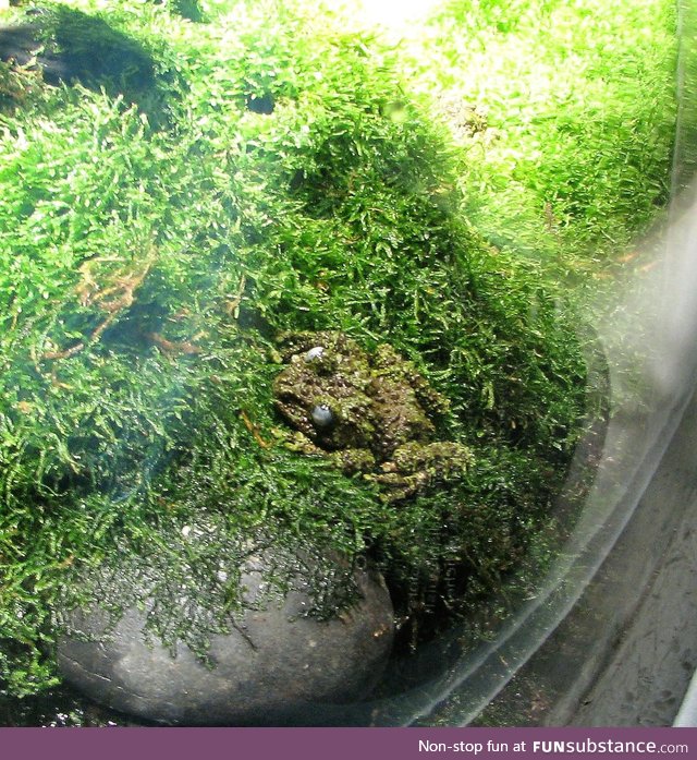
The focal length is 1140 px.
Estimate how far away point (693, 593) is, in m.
0.35
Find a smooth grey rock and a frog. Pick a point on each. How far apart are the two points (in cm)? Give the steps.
Smooth grey rock: pixel (244, 660), depth ≈ 36.2 cm
Frog: pixel (365, 413), depth ≈ 38.9 cm
Difference in the image plane ≈ 8.6 cm
Depth difference = 38.9 - 36.2 = 2.7 cm
Distance = sqrt(difference in the image plane^2 + depth difference^2) = sqrt(8.6^2 + 2.7^2) = 9.0 cm
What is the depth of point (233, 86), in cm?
41.5
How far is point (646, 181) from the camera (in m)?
0.42
